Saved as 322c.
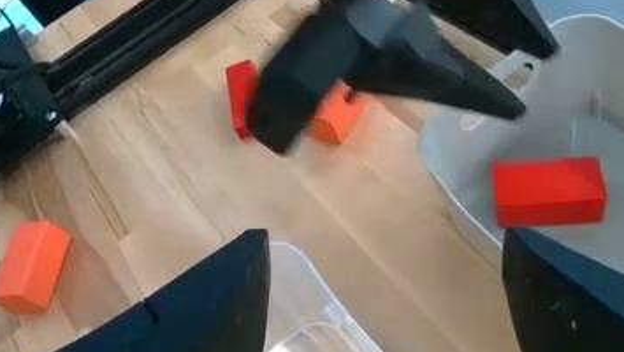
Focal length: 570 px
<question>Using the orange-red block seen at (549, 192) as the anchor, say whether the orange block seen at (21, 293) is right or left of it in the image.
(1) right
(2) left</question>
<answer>(2) left</answer>
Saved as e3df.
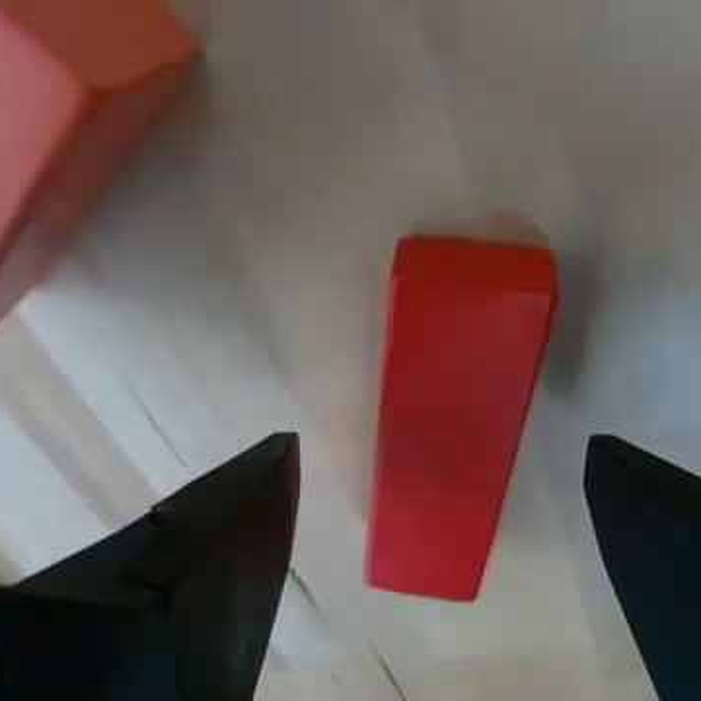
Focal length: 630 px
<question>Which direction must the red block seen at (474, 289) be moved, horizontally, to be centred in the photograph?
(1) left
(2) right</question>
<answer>(1) left</answer>
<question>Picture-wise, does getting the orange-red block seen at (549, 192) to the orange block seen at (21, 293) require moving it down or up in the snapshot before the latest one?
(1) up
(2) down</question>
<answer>(2) down</answer>
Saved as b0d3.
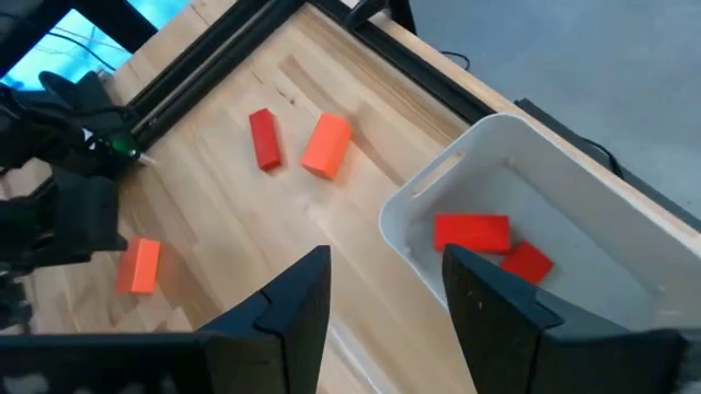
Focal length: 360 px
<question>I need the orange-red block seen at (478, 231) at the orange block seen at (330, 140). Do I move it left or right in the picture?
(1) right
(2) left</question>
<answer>(2) left</answer>
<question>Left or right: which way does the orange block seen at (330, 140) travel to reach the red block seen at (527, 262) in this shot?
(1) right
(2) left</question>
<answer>(1) right</answer>
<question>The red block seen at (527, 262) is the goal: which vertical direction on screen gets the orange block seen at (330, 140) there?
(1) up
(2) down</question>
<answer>(2) down</answer>
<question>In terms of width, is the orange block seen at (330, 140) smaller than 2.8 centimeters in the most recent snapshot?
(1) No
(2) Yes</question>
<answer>(1) No</answer>
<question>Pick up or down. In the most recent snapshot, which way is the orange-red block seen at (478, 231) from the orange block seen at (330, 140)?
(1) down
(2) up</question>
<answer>(1) down</answer>
